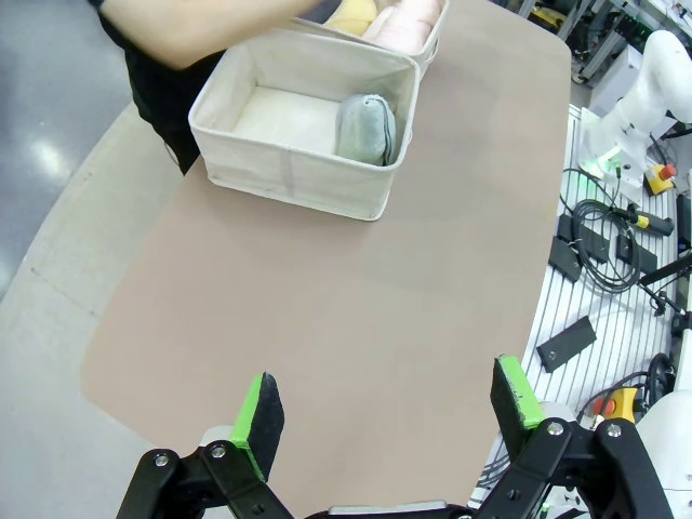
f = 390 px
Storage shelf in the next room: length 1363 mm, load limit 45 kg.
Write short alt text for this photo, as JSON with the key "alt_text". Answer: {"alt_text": "View from above a tan tabletop with white bins holding rolled cloths, a person's arm nearby, and black and green gripper fingers in the foreground."}
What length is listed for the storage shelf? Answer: 1363 mm
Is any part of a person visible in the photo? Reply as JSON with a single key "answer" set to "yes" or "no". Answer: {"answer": "yes"}
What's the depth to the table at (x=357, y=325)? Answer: 21.1 inches
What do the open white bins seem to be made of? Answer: Fabric or canvas
